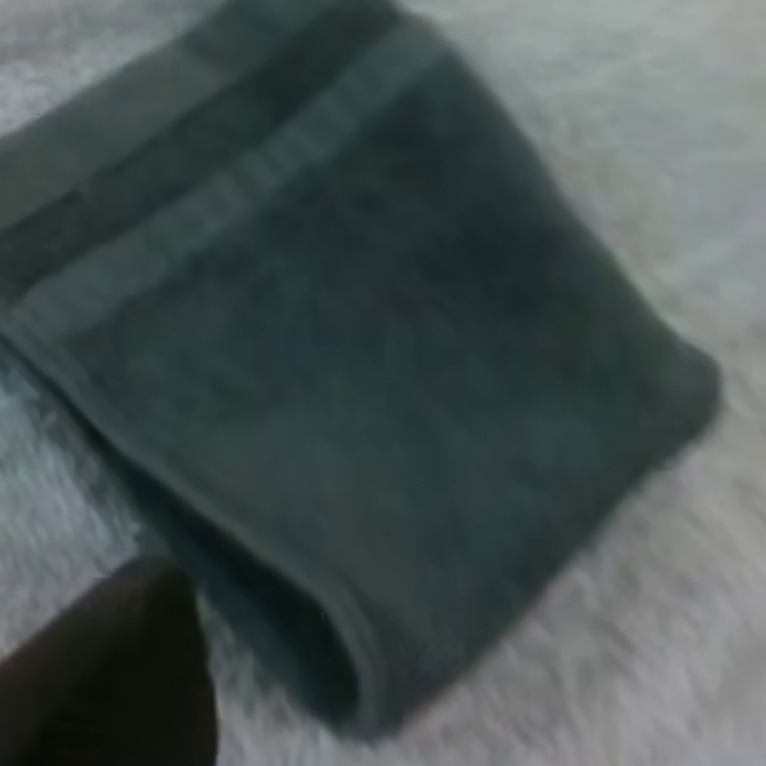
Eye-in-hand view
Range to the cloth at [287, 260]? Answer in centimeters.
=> 31.9
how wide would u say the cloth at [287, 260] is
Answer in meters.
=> 0.155
